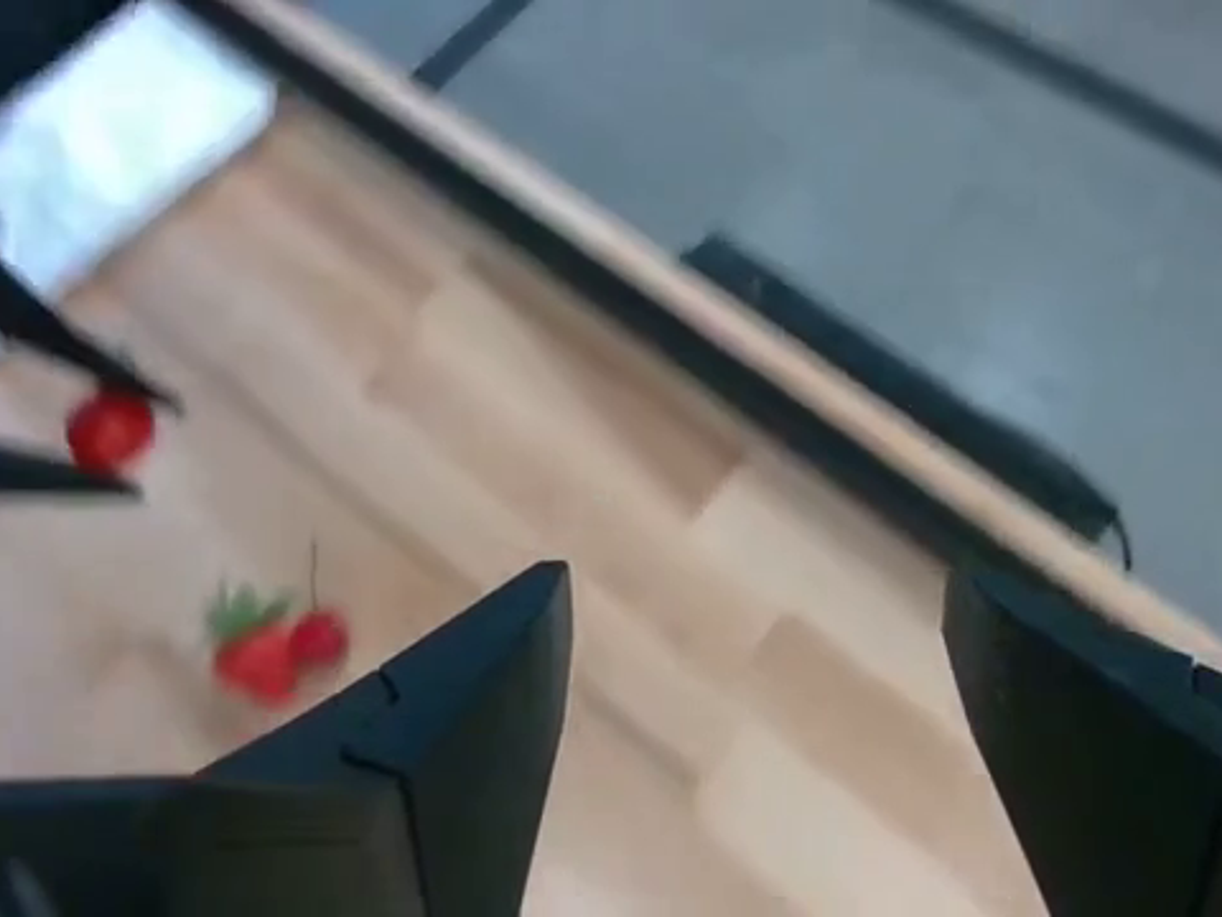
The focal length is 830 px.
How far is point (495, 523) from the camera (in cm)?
36.0
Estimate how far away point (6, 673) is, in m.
0.35
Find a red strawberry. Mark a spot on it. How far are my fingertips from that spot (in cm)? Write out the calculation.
Where the fingertips would meet: pixel (784, 595), depth ≈ 10.9 cm
Red strawberry: pixel (255, 666), depth ≈ 32.0 cm
Ahead = object depth − fingertip depth = 32.0 − 10.9 = 21.1 cm
Right of the fingertips ≈ -18.4 cm
Down from the fingertips ≈ 6.4 cm
Distance = √(ahead² + right² + down²) = √(21.1² + (-18.4)² + 6.4²) = 28.7 cm
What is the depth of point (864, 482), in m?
0.34
